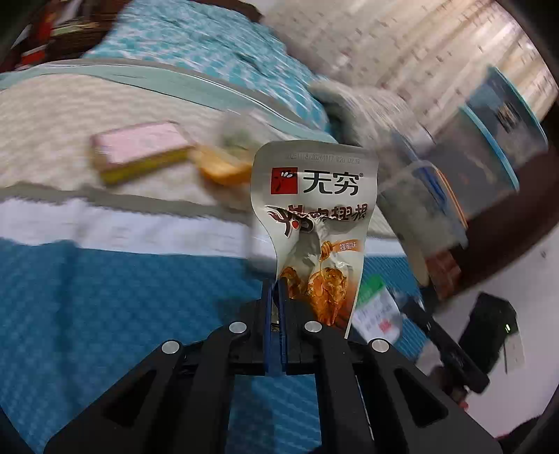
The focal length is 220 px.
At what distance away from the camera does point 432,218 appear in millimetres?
587

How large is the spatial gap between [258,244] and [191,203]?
0.084m

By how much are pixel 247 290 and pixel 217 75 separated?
0.645 meters

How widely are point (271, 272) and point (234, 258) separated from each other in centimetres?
4.2

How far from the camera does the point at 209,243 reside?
19.9 cm

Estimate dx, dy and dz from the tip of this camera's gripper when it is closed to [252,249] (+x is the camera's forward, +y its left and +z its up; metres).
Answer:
(0.095, 0.023, 0.019)

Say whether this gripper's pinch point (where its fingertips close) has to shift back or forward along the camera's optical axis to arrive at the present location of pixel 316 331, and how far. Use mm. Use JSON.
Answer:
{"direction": "back", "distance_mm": 59}

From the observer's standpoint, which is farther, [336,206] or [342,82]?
[342,82]

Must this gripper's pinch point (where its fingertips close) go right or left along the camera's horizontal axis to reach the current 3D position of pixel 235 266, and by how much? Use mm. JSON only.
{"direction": "left", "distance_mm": 37}

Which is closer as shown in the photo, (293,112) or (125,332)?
(125,332)

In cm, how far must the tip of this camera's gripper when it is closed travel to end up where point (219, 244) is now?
9.5

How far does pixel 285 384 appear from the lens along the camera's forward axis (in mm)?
162

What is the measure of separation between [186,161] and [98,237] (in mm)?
147

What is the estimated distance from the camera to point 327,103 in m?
0.768

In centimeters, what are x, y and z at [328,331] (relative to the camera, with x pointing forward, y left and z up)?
(7.1, -2.0, -3.6)

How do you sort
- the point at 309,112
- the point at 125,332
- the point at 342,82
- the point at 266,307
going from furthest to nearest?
1. the point at 342,82
2. the point at 309,112
3. the point at 125,332
4. the point at 266,307

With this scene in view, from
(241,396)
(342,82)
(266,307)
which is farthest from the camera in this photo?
(342,82)

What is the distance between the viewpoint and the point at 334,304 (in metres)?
0.120

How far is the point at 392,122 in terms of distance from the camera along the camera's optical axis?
0.703 m

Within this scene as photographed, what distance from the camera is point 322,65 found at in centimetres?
129.5

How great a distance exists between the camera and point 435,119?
909mm

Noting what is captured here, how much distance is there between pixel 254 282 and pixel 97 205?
167 millimetres

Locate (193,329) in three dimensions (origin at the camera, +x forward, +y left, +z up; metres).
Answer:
(0.148, 0.063, -0.074)

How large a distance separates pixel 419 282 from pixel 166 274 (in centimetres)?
63.5

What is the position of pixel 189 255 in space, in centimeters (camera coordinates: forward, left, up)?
(18.0, 7.5, -1.9)

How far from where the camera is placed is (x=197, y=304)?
16.2 cm

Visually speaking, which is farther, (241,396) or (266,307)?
(241,396)
